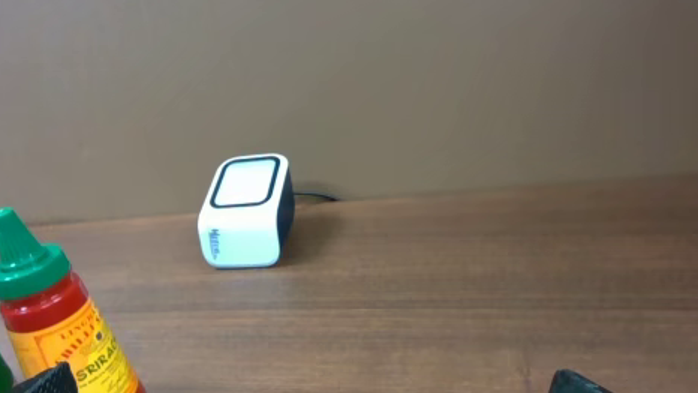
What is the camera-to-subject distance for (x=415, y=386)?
33.7 centimetres

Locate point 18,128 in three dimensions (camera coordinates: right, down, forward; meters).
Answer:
(-0.464, -0.096, 0.649)

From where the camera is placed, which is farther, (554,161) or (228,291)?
(554,161)

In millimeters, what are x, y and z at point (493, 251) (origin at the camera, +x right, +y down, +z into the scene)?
(140, 54, 484)

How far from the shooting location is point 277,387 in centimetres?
35.0

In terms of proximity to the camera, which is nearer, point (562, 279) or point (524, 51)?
point (562, 279)

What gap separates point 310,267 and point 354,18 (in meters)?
0.279

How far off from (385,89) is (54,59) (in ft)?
1.396

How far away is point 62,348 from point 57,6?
19.42 inches

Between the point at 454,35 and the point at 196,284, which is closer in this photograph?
the point at 196,284

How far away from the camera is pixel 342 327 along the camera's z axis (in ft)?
1.332

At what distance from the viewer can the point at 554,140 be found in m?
0.584

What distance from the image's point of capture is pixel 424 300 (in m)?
0.426

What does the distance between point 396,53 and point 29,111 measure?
0.500m

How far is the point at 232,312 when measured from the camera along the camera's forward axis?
1.456ft

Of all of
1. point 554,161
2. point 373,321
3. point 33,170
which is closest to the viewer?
point 373,321

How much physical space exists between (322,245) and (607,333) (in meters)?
0.285

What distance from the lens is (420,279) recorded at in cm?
45.6

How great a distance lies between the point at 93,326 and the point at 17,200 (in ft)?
1.859

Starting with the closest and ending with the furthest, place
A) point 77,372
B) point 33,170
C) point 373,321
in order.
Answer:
point 77,372
point 373,321
point 33,170

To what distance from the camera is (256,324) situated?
16.62 inches

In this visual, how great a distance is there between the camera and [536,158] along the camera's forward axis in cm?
59.4

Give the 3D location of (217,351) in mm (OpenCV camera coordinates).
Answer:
(-110, 130, 396)
